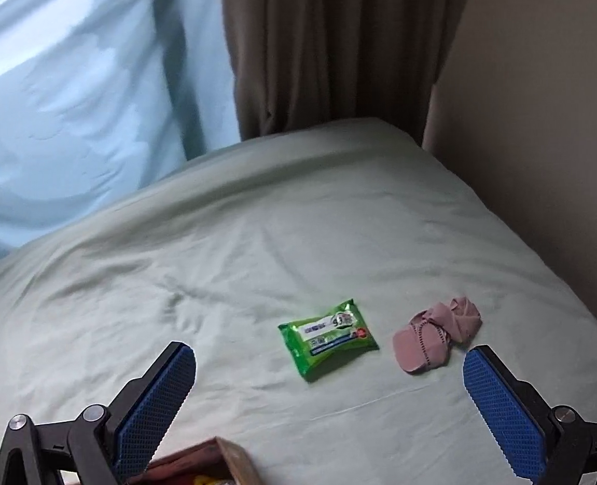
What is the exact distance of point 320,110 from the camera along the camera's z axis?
0.756m

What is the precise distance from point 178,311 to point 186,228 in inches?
6.43

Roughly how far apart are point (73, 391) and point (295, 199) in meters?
0.523

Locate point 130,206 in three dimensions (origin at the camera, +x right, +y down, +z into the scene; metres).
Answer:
(-0.327, -0.073, 0.558)

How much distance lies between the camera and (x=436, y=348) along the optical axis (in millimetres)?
381

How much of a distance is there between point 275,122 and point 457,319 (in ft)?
1.843

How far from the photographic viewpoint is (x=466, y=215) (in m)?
0.556

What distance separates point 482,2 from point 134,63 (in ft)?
2.838

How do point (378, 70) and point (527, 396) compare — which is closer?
point (527, 396)

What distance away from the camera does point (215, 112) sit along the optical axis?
848 millimetres

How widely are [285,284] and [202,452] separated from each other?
27.7cm

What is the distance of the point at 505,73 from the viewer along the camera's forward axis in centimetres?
55.0

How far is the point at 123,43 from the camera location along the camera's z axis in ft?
1.961

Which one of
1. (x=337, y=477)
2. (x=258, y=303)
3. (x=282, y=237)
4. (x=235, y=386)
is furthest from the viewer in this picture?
(x=282, y=237)

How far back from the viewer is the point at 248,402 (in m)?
0.373

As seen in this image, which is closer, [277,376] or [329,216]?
[277,376]

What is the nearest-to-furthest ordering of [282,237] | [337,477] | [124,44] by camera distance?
[337,477] → [282,237] → [124,44]

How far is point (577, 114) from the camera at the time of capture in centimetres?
42.2

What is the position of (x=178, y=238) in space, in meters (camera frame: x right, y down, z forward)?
(-0.217, -0.009, 0.553)

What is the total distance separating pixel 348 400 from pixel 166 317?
294 millimetres

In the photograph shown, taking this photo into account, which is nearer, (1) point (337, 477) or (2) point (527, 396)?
(2) point (527, 396)

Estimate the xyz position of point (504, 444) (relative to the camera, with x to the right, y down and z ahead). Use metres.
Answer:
(0.061, 0.060, 0.067)

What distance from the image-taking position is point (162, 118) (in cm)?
79.7
